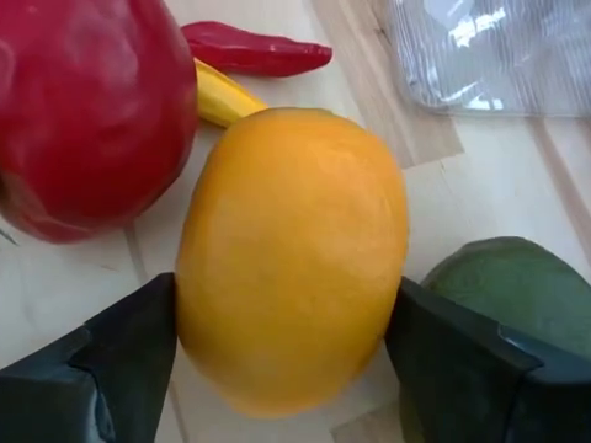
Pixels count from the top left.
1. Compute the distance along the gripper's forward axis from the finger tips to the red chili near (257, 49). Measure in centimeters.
5.5
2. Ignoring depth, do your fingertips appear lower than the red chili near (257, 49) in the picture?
yes
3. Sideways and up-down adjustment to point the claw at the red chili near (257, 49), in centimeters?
left by 0.5 and up by 6.6
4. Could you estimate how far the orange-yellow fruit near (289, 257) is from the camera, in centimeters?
8.1
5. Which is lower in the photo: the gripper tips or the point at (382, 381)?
the point at (382, 381)
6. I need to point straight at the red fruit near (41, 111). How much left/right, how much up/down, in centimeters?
left by 4.7 and up by 5.0
